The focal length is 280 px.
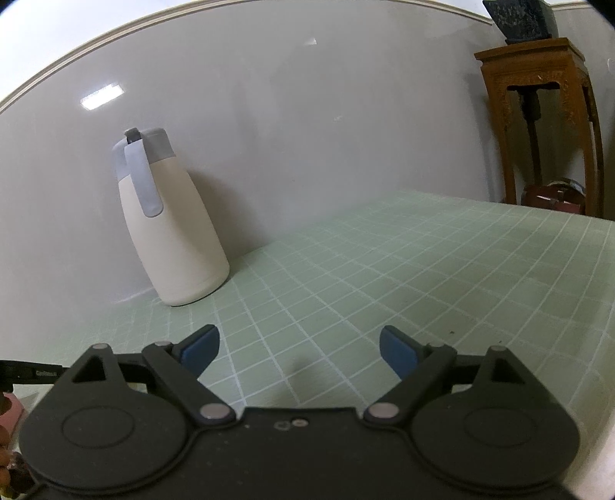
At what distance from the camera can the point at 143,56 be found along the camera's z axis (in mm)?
373

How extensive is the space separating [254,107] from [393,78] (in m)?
0.346

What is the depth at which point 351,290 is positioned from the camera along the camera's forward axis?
0.297 meters

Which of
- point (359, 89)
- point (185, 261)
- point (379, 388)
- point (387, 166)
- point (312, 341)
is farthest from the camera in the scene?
point (387, 166)

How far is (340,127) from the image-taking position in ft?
1.755

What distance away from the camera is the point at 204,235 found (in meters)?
0.394

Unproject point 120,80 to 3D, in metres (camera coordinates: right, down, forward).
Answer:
(-0.332, -0.334, 0.371)

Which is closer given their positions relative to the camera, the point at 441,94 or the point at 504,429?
the point at 504,429

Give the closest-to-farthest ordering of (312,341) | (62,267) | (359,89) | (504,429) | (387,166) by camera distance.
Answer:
(504,429) → (312,341) → (62,267) → (359,89) → (387,166)

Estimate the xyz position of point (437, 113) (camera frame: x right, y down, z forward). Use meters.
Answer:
(0.355, -0.385, 0.608)

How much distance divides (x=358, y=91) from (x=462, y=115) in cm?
35.8

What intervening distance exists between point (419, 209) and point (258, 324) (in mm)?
343

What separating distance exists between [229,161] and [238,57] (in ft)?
0.700

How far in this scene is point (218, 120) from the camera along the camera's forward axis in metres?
0.456

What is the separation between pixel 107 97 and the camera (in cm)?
37.1

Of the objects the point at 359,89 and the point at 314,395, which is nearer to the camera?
the point at 314,395

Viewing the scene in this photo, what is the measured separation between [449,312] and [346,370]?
0.323 feet

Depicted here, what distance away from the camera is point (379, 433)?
5.0 cm

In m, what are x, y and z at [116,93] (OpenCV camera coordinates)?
(-0.338, -0.308, 0.376)

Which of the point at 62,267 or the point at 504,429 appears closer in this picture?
the point at 504,429

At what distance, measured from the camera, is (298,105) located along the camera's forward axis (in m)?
0.497

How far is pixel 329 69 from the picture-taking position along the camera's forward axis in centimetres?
49.5

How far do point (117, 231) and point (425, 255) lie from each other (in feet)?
1.636
